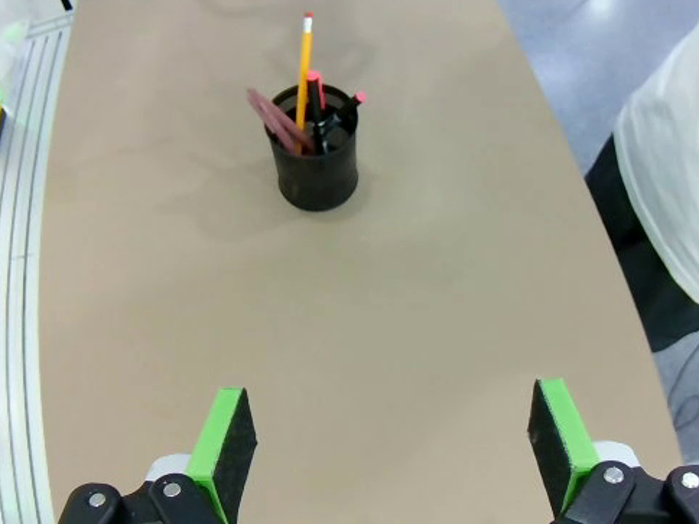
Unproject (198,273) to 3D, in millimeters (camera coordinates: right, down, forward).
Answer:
(-147, 12, 496)

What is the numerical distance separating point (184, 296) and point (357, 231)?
0.180m

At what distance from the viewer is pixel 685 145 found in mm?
522

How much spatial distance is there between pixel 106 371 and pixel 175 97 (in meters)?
0.323

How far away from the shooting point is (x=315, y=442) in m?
0.436

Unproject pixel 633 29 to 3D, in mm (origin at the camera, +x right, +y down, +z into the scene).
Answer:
(1243, -1028, 1914)

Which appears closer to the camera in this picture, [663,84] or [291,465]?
[291,465]

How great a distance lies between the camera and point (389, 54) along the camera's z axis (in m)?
0.600

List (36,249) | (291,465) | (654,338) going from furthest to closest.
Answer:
(654,338), (36,249), (291,465)

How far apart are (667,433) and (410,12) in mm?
586

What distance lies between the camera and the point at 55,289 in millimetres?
490

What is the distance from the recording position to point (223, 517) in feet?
0.331

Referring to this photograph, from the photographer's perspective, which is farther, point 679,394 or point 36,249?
point 679,394

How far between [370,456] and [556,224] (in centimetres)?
29.7

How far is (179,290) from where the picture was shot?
0.490 metres

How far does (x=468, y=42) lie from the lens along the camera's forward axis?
610mm

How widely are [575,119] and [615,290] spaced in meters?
1.452

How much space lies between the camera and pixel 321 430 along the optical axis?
0.440m

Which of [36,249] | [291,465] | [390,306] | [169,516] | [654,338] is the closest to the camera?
[169,516]

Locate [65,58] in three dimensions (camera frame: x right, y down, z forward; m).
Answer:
(-0.397, -0.277, 0.614)

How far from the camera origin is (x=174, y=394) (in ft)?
1.483

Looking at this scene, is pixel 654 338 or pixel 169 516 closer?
pixel 169 516

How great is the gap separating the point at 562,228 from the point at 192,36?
0.510 meters
